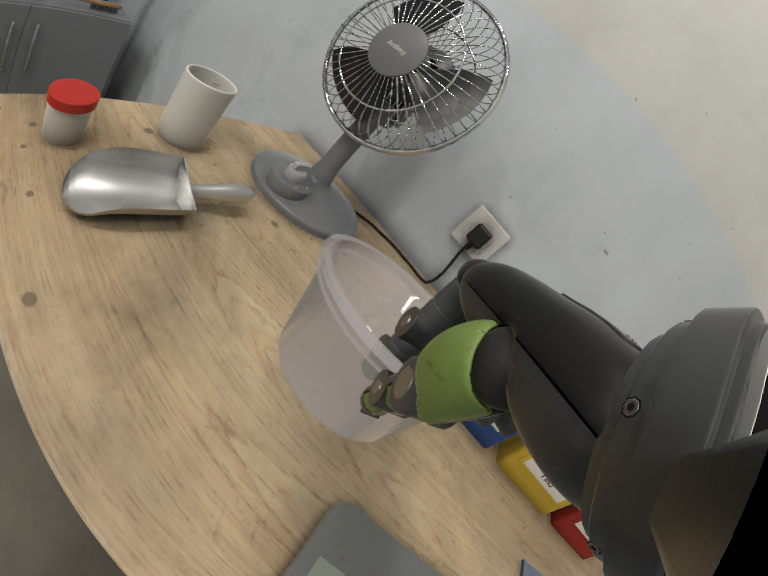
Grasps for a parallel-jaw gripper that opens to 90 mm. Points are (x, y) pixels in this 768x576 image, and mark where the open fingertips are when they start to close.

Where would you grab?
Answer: [[34, 110], [100, 122]]

